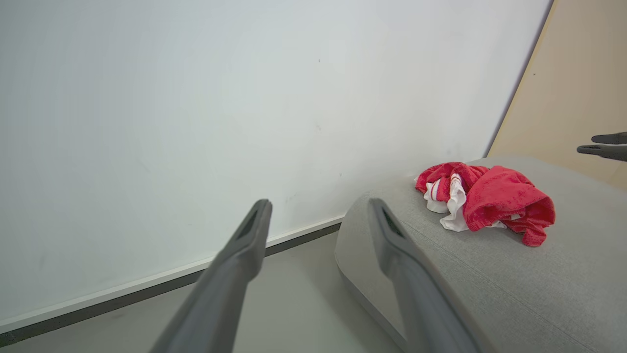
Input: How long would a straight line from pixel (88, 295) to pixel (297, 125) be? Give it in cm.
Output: approximately 64.1 cm
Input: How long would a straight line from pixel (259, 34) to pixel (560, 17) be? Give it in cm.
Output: approximately 143.6 cm
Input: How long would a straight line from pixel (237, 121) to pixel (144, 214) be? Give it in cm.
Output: approximately 29.4 cm
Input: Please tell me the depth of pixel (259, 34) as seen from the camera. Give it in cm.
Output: approximately 48.8 cm
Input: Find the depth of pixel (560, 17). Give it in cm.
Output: approximately 100.8 cm
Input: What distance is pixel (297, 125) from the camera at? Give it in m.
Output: approximately 0.641 m
